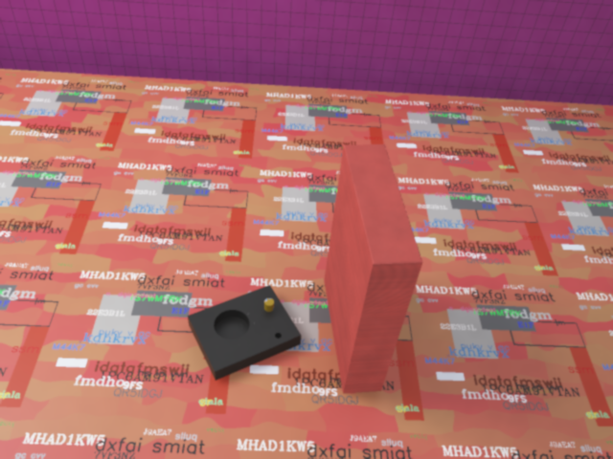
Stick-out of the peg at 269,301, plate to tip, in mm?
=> 10
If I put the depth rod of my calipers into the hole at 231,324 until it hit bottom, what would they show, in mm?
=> 12
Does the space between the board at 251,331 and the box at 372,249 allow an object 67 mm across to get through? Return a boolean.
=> false
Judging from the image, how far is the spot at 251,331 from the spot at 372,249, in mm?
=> 199
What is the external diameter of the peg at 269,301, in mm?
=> 10
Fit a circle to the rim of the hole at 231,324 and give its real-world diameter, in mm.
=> 35
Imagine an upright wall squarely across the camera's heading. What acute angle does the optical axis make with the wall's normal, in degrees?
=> 46
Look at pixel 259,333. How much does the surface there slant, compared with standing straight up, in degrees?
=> 90
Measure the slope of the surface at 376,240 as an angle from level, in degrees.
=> 0
